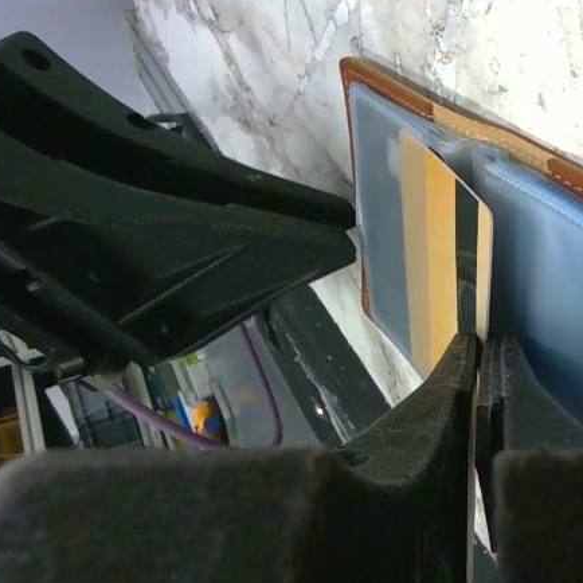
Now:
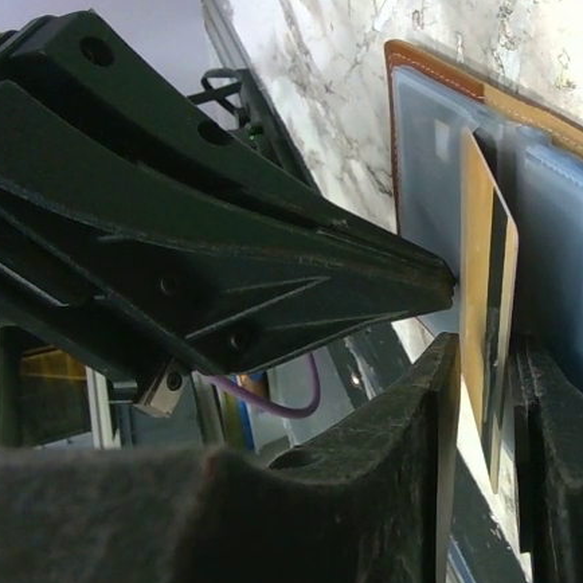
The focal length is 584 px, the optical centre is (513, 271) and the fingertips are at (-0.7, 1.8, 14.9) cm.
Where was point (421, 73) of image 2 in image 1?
[373, 91]
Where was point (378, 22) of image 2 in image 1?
[318, 52]
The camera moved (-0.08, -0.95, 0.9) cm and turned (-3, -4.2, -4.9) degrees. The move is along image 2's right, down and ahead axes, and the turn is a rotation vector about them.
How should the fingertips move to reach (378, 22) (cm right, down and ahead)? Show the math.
Match in image 1: (318, 52)
Lens distortion: small
Corrected for the turn = (318, 52) rotated by (3, 4.2, 4.9) degrees = (381, 7)
Shift in y = 7 - 22 = -15 px
Pixels from centre = 7 - 271 = -264 px
Depth = (focal length · move down - pixels from centre · move ahead) / shift = (584 · (-0.95) - (-264) · 0.9) / (-15) = (-554.8 - (-237.6)) / (-15) = -317.2 / (-15) = 21.1 cm
Right of the camera = (x - centre x) · depth / focal length = (378 - 513) · 21.1 / 584 = -4.9 cm
Down from the camera = (y - centre y) · depth / focal length = (22 - 271) · 21.1 / 584 = -9.0 cm
From the fingertips = (right, down, depth) - fingertips = (-4.9, -9.0, 21.1) - (-0.7, 1.8, 14.9) = (-4.2, -10.8, 6.2) cm
If I closed now, would that point be between the fingertips? no
